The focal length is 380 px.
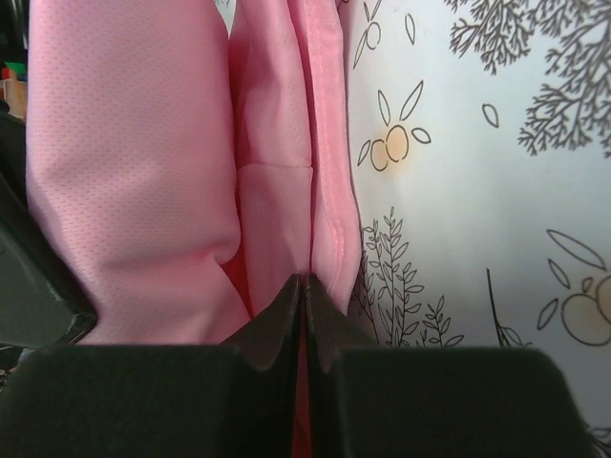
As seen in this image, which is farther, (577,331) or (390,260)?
(390,260)

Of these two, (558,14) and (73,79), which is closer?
(558,14)

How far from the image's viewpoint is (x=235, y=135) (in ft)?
0.49

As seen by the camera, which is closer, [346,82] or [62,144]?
[62,144]

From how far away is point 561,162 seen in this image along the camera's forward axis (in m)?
0.06

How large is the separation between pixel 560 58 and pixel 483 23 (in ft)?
0.06

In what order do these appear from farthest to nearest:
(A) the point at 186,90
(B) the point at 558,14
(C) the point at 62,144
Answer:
(A) the point at 186,90
(C) the point at 62,144
(B) the point at 558,14

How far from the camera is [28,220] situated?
0.296ft

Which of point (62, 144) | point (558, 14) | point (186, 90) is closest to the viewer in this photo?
point (558, 14)

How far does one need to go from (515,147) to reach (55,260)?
0.343 ft

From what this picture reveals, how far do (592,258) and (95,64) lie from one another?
115mm

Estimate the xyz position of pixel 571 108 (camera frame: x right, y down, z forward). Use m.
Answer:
(0.044, -0.021, 0.061)

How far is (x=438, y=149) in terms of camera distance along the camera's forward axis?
87mm

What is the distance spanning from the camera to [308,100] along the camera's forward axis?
0.416 feet

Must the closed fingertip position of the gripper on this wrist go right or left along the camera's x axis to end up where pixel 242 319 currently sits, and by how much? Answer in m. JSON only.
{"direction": "left", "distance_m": 0.022}

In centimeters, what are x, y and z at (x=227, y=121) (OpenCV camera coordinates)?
(-2.8, -4.0, 13.3)

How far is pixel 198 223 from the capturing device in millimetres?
115

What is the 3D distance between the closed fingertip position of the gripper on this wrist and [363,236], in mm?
41

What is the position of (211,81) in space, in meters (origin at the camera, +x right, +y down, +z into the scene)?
(-0.031, -0.050, 0.122)

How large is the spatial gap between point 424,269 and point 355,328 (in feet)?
0.08

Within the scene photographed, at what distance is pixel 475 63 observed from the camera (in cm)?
7.6

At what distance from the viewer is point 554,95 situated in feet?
0.21

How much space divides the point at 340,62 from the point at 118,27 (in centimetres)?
6.2

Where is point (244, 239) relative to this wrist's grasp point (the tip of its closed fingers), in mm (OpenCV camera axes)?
(-23, -16, 4)

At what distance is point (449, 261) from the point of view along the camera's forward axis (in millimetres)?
88

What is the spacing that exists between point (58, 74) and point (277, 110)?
63mm
